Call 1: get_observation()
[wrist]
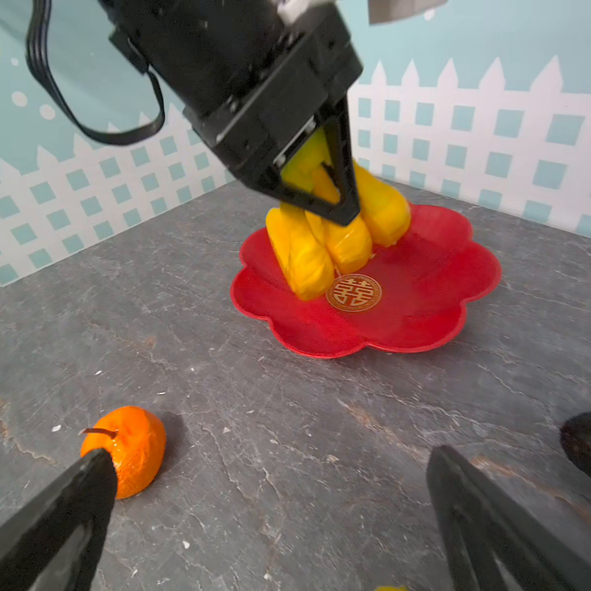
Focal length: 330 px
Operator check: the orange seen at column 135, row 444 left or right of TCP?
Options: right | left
left
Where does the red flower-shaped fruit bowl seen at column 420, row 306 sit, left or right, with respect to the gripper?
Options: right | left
right
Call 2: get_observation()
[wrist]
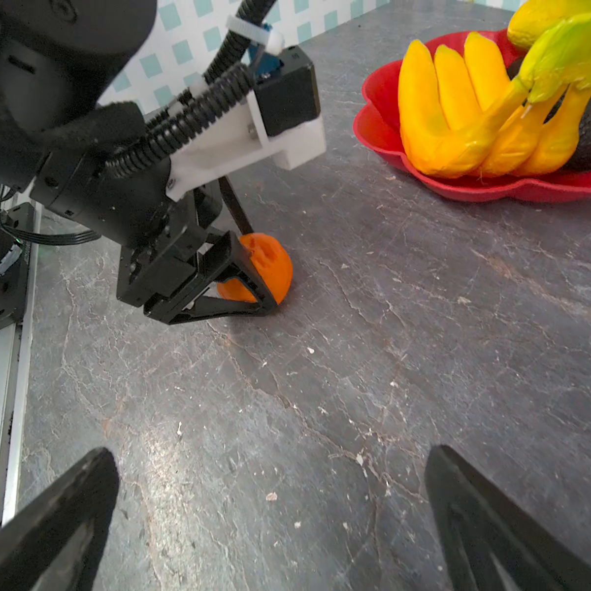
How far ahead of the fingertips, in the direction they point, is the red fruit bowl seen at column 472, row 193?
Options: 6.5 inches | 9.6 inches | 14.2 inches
6.5 inches
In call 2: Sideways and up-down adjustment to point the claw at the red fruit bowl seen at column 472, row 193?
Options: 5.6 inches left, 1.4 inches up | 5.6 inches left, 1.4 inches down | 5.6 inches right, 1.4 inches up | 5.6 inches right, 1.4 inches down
5.6 inches right, 1.4 inches up
